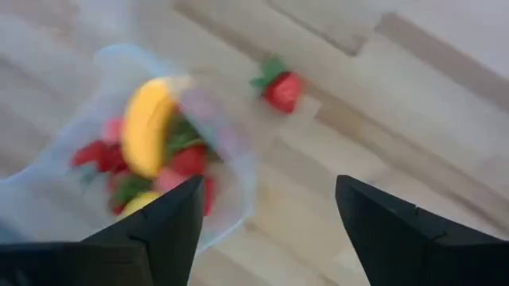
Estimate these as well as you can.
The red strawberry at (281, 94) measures 2.6 cm across.
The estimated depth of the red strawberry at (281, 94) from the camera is 20.4 cm.
